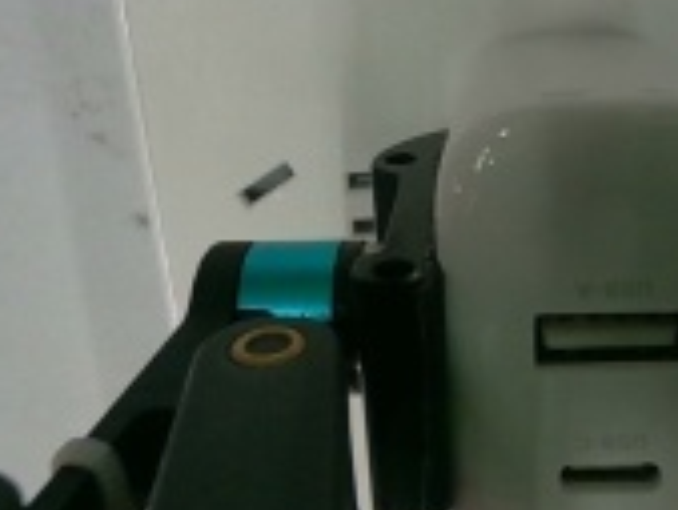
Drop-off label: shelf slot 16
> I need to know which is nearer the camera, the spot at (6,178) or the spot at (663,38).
the spot at (663,38)
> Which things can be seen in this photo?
black gripper, white device with USB ports, pale surface
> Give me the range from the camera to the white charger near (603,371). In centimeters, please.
8.3 cm
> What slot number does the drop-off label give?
The label gives slot 16.
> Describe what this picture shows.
A black gripper with a shiny blue part is next to a glossy white device that has two USB ports, on a pale surface.
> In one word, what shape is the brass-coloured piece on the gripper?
ring
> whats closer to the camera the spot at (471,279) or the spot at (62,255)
the spot at (471,279)
